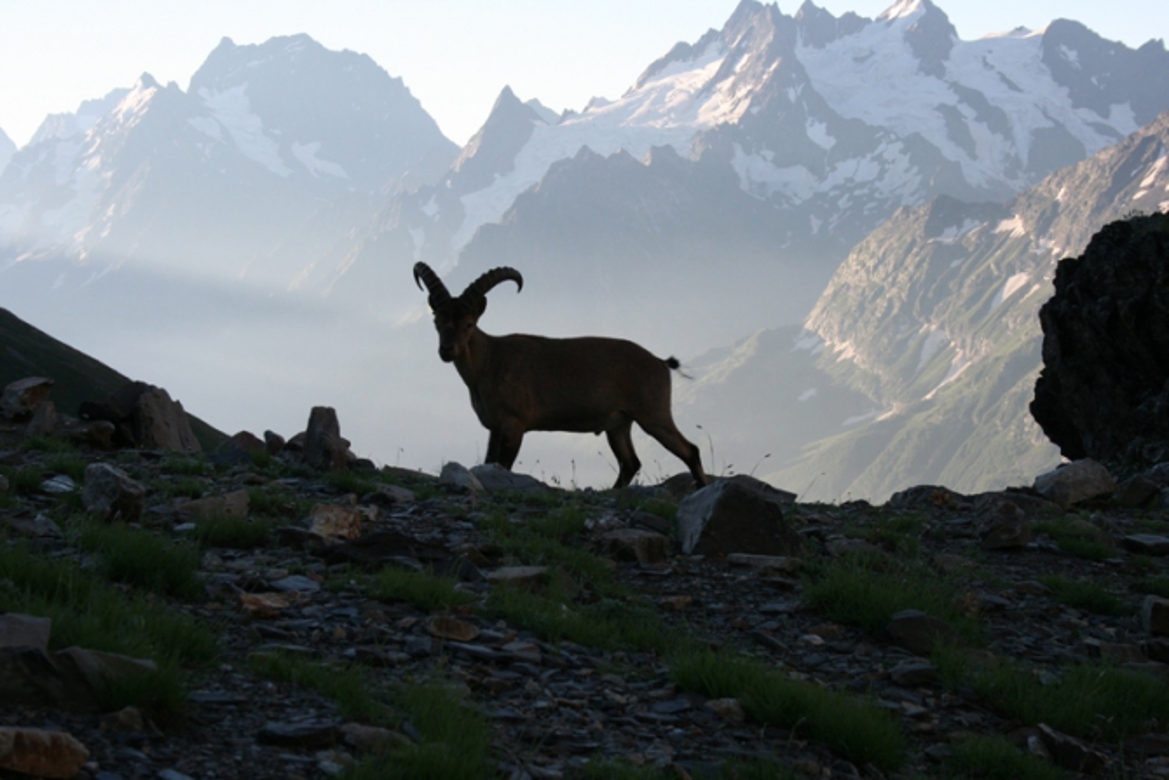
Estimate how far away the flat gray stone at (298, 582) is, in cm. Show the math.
Opposite edges: (270, 583), (319, 586)
Real size ≈ 33.3 cm
Size in the image = √((319 − 270)² + (586 − 583)²) = 49 px
Focal length ≈ 2130 px
Depth = focal length × real size / size in the image = 2130 × 33.3 / 49 = 1447.5 cm
